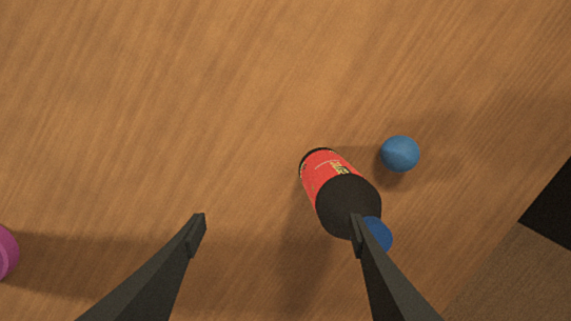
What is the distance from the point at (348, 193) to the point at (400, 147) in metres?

Roughly 0.136 metres.

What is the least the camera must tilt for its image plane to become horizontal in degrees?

Roughly 17 degrees.

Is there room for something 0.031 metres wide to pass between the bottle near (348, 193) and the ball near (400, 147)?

Yes.

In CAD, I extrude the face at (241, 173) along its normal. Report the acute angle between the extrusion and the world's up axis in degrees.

Roughly 0 degrees.

